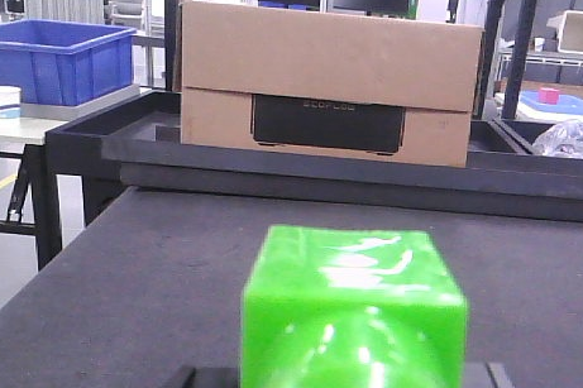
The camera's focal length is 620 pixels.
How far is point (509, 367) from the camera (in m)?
0.595
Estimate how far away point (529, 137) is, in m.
1.792
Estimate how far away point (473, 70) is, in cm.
95.0
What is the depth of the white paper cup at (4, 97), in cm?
133.7
